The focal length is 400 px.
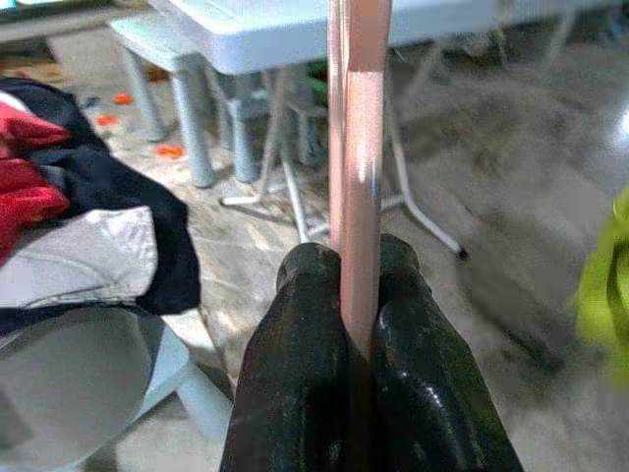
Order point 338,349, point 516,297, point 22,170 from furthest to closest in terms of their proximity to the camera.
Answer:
point 516,297
point 22,170
point 338,349

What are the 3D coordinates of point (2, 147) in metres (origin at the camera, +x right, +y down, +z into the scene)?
(-0.255, -0.070, 0.321)

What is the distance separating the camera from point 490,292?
102.6 centimetres

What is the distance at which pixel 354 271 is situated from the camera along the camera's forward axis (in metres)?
0.06

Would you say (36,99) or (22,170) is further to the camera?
(36,99)

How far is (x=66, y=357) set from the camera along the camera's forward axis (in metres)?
0.40

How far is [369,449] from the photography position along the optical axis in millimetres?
65

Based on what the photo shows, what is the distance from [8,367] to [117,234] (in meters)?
0.14

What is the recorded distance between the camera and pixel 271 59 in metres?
0.40

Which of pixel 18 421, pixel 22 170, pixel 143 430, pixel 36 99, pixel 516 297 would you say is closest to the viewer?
pixel 22 170

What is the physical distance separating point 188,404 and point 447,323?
0.73 m

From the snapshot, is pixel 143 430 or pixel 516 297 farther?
pixel 516 297

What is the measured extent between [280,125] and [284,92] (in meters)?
0.09

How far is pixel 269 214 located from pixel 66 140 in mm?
763

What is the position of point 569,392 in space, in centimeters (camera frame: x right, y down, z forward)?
(53.7, 33.8, 85.1)

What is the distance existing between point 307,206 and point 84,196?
88.0 cm

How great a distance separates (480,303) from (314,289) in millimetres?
1029

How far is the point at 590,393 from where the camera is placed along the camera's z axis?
2.786ft

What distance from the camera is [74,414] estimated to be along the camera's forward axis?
448 mm

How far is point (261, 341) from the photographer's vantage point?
0.06 m

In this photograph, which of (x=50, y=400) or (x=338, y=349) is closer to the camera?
(x=338, y=349)

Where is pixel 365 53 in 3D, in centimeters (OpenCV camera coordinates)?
(0.8, -3.0, 6.6)

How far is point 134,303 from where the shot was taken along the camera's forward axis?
409 mm
